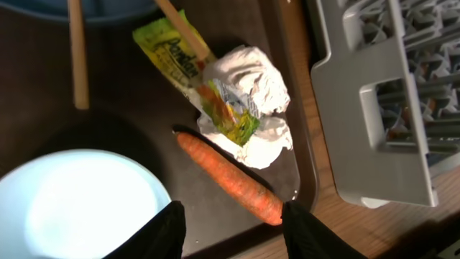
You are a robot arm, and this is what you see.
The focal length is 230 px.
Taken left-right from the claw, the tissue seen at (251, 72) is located 1.7 cm right.
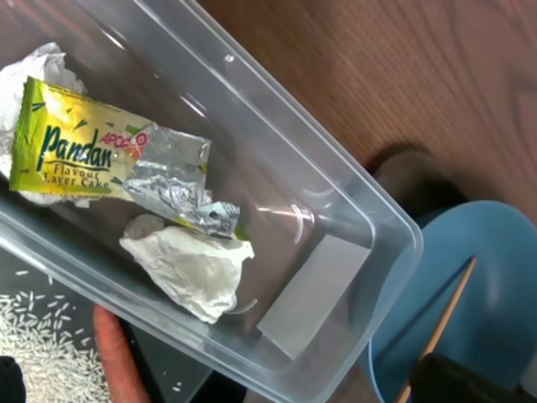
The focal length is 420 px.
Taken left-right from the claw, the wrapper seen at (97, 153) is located 6.5 cm left.
